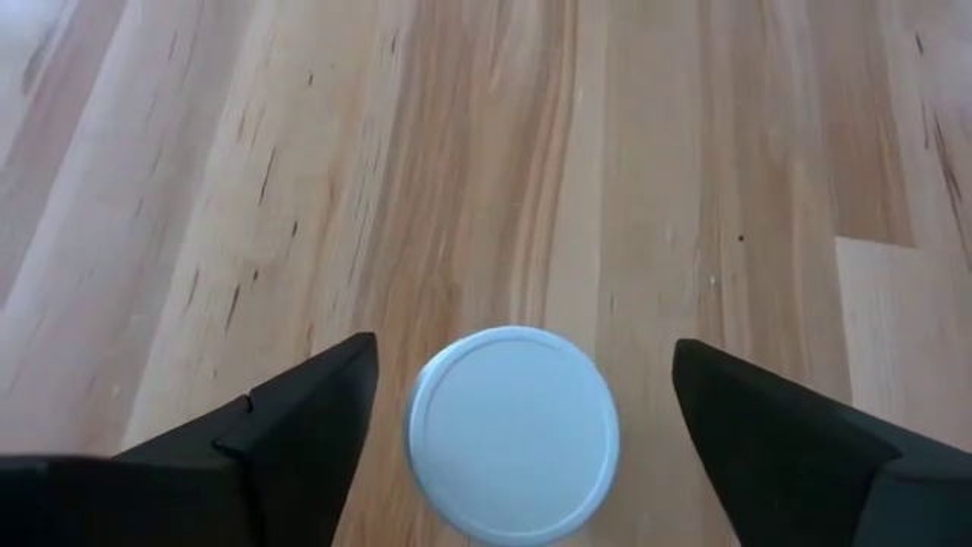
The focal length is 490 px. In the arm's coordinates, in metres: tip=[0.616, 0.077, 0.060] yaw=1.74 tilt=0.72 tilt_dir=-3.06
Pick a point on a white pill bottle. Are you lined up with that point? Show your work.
White pill bottle: pixel (515, 435)
Spot straight below the gripper: (534, 363)
Offset right in the picture ≈ -0.008 m
Offset up in the picture ≈ -0.017 m
Picture right, in the arm's axes = (cos(yaw), sin(yaw)) = (cos(1.74), sin(1.74)) = (-0.168, 0.986)
Picture up, in the arm's axes = (-sin(yaw), cos(yaw)) = (-0.986, -0.168)
Move = offset right × picture right + offset up × picture up = -0.008 × (-0.168, 0.986) + (-0.017) × (-0.986, -0.168) = (0.018, -0.005) m
Goal = tip + move = (0.616, 0.077) + (0.018, -0.005) = (0.634, 0.072) m
Length of the move = √(0.018² + (-0.005)²) = 0.019 m
Lined up (within 0.02 m)? 0.019 < 0.02, so yes
